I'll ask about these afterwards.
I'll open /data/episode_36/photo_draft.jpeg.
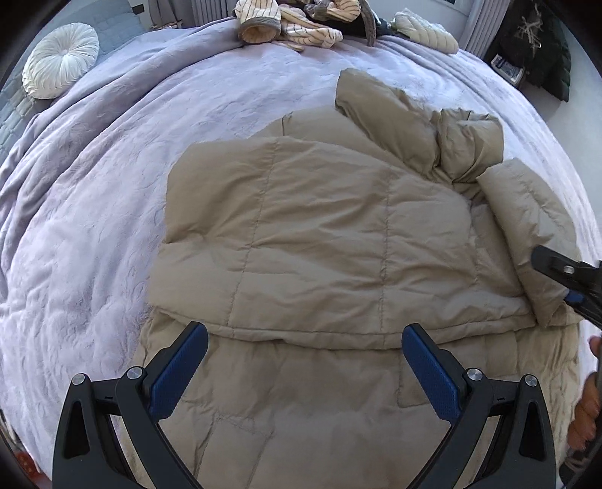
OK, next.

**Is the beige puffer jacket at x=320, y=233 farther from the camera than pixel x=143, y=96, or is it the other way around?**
pixel x=143, y=96

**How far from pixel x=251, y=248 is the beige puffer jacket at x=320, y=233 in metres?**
0.053 m

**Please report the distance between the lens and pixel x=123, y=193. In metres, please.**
0.222 m

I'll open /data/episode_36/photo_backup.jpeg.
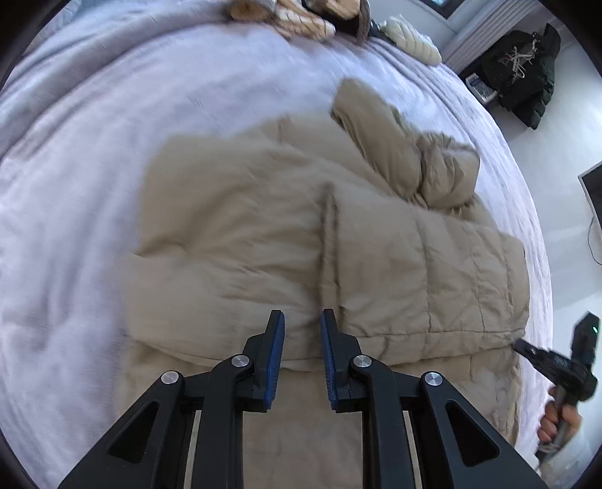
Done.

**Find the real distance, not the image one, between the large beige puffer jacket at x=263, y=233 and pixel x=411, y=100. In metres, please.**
0.466 m

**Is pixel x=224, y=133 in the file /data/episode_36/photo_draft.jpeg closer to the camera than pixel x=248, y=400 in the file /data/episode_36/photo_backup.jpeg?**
no

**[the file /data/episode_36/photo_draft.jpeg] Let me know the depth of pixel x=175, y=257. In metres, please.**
0.159 m

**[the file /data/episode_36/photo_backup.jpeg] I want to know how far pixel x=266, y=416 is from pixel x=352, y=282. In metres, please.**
0.111 m

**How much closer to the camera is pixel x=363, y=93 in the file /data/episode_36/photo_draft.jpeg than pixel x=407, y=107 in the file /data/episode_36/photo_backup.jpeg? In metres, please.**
0.167 m

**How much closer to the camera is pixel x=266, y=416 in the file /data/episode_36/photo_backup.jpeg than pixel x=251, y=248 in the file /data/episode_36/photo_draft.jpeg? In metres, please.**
0.041 m

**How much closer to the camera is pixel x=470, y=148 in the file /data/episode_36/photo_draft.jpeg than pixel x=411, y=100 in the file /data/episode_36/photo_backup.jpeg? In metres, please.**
0.196 m

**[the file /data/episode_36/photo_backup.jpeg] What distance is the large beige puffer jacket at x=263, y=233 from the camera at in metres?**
0.164 m

